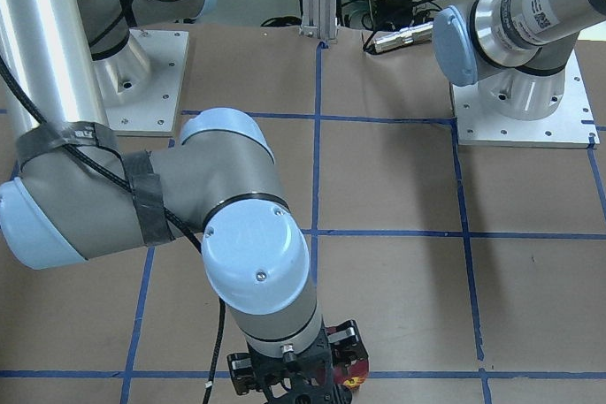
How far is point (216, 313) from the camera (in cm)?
89.7
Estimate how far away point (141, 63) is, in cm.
106.2
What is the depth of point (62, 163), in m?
0.485
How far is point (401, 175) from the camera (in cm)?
103.8
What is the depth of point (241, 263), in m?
0.440
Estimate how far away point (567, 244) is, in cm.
98.7
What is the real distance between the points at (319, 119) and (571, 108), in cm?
45.4
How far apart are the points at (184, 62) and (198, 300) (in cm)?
49.9
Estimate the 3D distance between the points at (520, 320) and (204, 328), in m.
0.459
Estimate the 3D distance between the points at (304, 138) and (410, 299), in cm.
35.3
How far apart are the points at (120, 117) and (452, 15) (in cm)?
57.5
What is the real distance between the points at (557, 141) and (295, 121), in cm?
46.2
